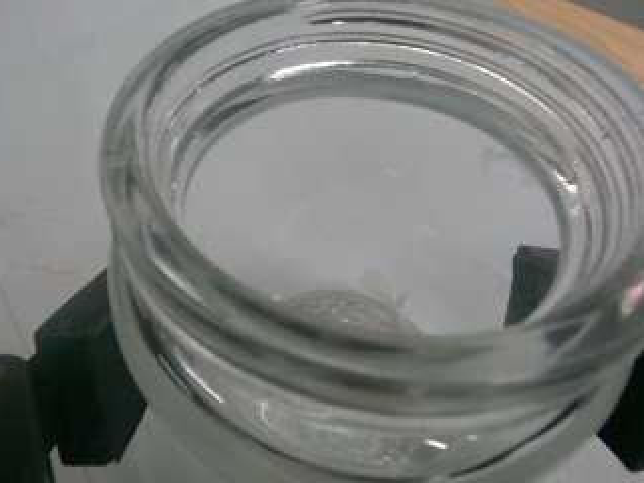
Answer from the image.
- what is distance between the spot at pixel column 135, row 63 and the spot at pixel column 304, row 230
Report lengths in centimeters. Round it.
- around 15 cm
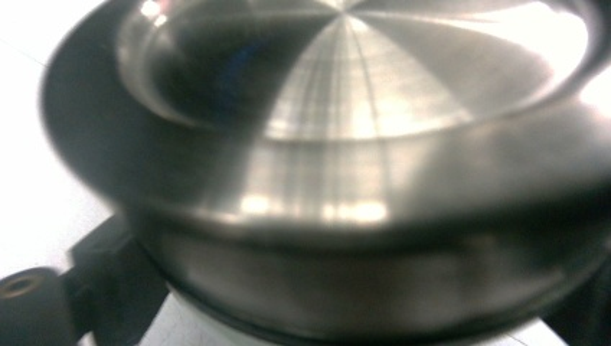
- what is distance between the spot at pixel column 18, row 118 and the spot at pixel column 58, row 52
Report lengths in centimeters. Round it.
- around 6 cm
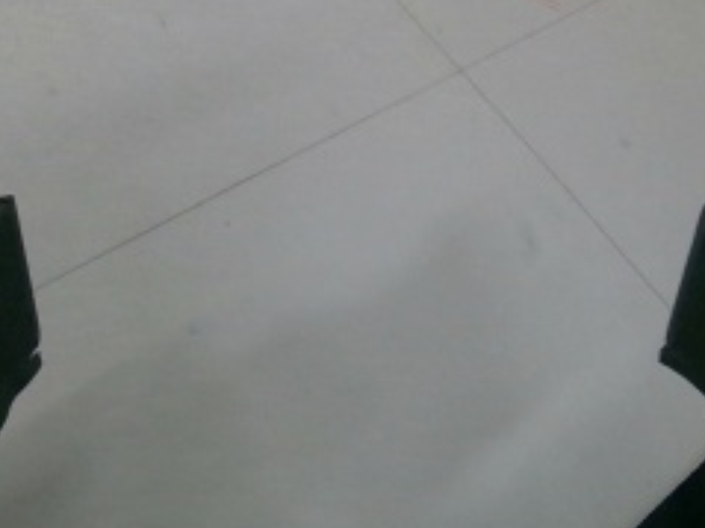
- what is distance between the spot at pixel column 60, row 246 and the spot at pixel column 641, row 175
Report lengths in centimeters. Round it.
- around 14 cm
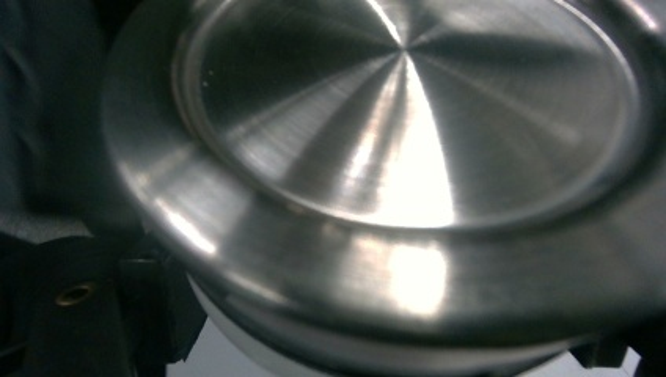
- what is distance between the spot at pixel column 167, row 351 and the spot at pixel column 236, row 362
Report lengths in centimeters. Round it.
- around 10 cm
